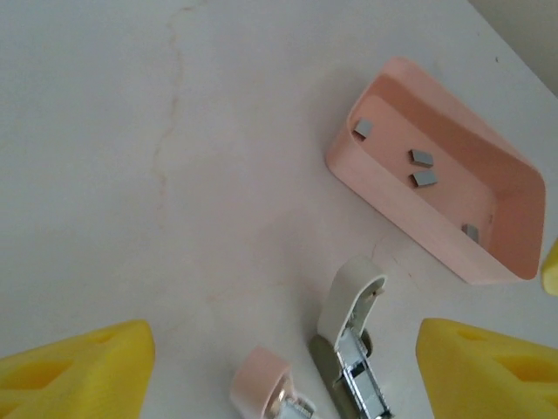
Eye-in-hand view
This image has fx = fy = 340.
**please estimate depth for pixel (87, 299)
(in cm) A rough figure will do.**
17 cm

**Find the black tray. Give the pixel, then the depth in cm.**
can't see any black tray

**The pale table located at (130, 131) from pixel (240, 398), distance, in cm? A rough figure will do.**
17 cm

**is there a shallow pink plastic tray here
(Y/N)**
Y

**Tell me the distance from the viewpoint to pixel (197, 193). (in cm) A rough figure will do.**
22 cm

